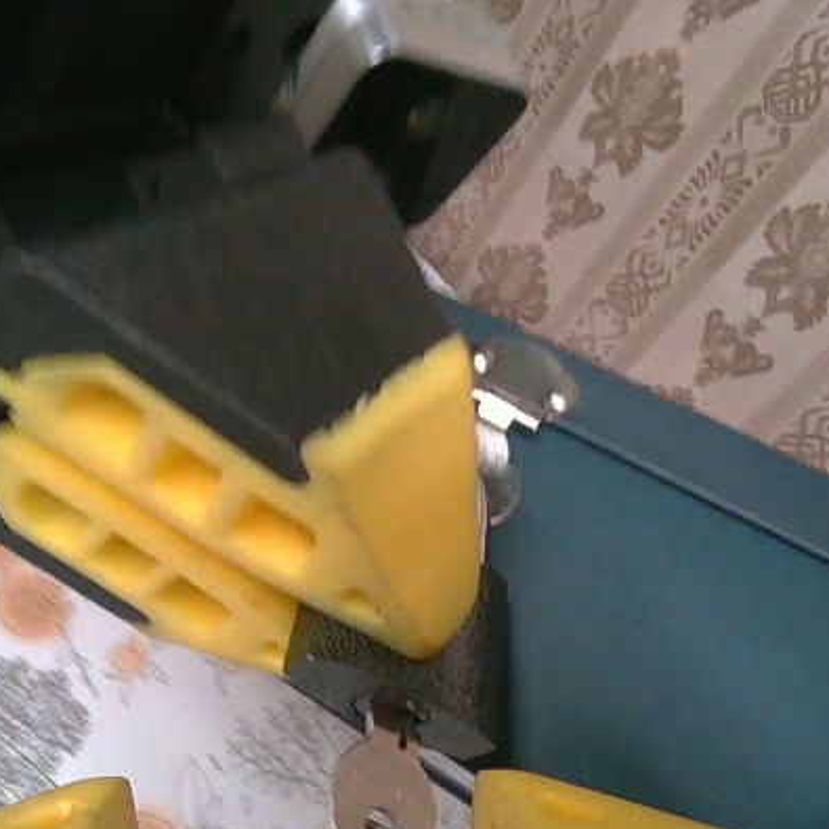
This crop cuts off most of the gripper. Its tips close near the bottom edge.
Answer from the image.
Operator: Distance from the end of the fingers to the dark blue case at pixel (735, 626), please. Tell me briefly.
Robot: I'd put it at 8.2 cm.
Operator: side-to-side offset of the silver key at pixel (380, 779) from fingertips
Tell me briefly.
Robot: Something like 1.0 cm right.
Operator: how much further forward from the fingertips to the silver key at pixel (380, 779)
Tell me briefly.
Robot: About 1.0 cm.
